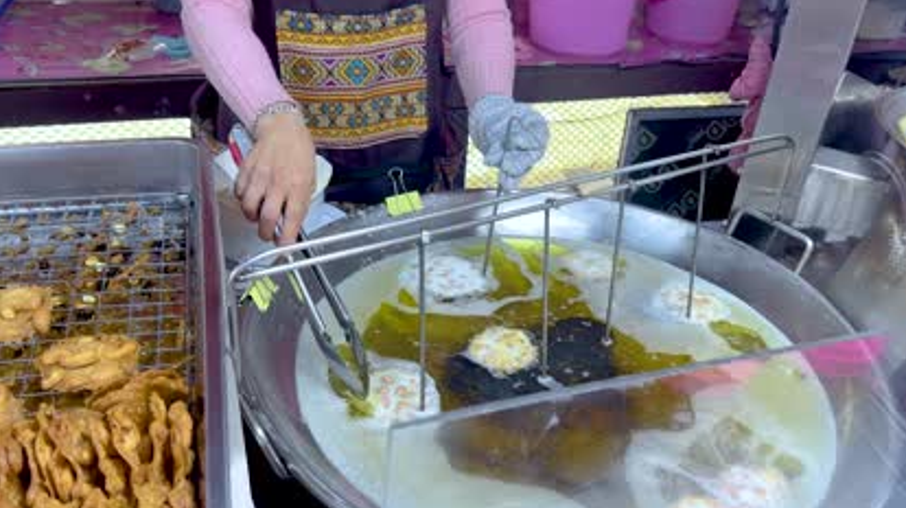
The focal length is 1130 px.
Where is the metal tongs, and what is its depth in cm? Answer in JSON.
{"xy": [311, 303], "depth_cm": 111.6}
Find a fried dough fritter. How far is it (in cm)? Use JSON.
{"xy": [88, 362], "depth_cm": 103.7}
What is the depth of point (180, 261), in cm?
117.5
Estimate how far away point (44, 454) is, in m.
0.944
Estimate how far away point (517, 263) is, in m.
1.414
